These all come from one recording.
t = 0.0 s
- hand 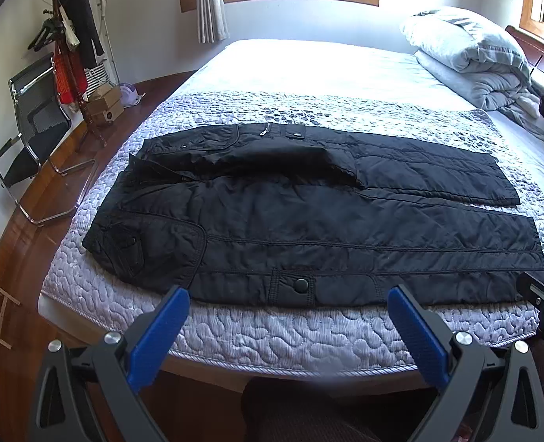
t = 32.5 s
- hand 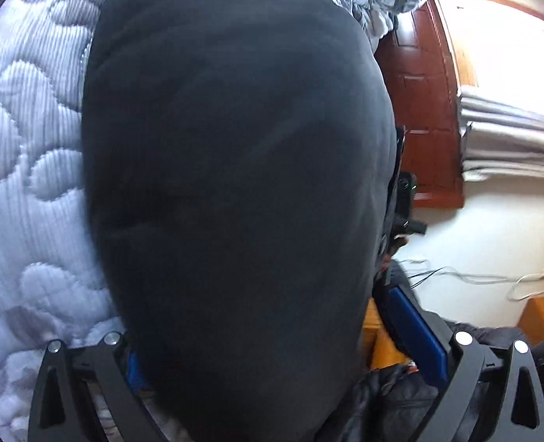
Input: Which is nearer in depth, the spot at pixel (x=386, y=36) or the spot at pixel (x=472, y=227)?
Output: spot at pixel (x=386, y=36)
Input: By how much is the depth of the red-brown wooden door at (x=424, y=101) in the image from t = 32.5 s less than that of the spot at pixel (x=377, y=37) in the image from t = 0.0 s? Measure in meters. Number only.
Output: 0.390
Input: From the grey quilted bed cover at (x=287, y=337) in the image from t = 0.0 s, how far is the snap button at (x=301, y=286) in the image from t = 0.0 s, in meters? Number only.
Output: 0.076
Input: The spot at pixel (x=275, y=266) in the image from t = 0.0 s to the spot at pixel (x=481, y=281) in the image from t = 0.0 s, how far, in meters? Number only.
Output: 0.373
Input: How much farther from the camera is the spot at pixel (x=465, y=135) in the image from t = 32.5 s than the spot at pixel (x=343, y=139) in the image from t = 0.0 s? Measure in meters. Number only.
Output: 0.590
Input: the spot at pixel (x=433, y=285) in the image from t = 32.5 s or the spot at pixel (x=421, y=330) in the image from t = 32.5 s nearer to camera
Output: spot at pixel (x=421, y=330) in the image from t = 32.5 s
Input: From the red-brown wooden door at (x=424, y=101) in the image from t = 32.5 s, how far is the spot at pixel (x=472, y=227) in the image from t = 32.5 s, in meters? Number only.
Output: 1.150
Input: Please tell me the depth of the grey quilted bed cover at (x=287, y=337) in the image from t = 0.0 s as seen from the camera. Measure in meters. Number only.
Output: 0.304
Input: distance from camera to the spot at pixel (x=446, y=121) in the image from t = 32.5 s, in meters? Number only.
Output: 1.246
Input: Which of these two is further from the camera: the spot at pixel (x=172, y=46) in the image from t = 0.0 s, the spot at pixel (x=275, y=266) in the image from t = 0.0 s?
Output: spot at pixel (x=172, y=46) in the image from t = 0.0 s
